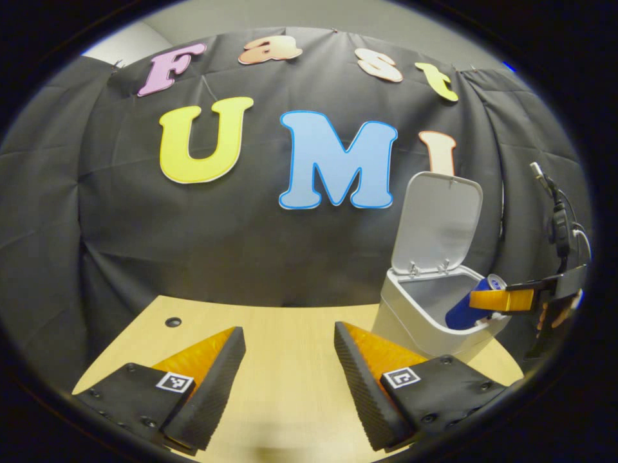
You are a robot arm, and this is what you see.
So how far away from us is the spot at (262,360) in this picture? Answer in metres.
0.434 metres from the camera.
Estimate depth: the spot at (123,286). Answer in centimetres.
It's about 55.7 centimetres away.
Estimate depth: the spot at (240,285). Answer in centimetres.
It's roughly 62.4 centimetres from the lens.
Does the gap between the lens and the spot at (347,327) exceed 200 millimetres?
No
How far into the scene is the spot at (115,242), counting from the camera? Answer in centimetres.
Looks like 51.4 centimetres.
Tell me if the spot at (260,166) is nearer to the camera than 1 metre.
Yes
